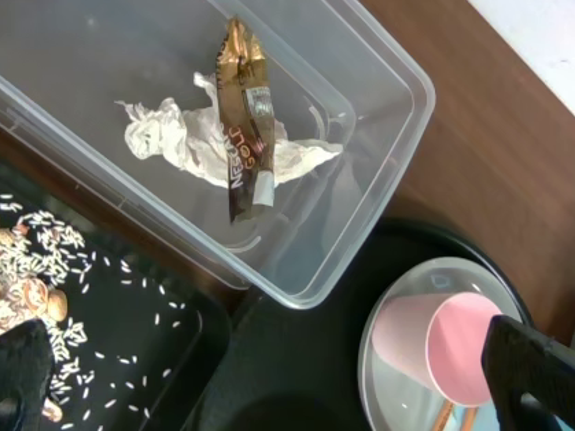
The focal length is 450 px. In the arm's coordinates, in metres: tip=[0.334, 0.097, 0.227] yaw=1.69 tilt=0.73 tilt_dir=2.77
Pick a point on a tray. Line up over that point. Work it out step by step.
Tray: at (170, 353)
Spot straight below the gripper: (137, 287)
Gap right in the image ≈ 0.026 m
Gap up in the image ≈ -0.045 m
Image right, in the arm's axes = (cos(yaw), sin(yaw)) = (cos(1.69), sin(1.69)) = (-0.119, 0.993)
Image up, in the arm's axes = (-sin(yaw), cos(yaw)) = (-0.993, -0.119)
Move = gap right × image right + gap up × image up = 0.026 × (-0.119, 0.993) + (-0.045) × (-0.993, -0.119) = (0.042, 0.031) m
Goal = tip + move = (0.334, 0.097) + (0.042, 0.031) = (0.376, 0.128) m
Length of the move = √(0.042² + 0.031²) = 0.052 m
Lined up already (within 0.02 m)? 0.052 ≥ 0.02, so no
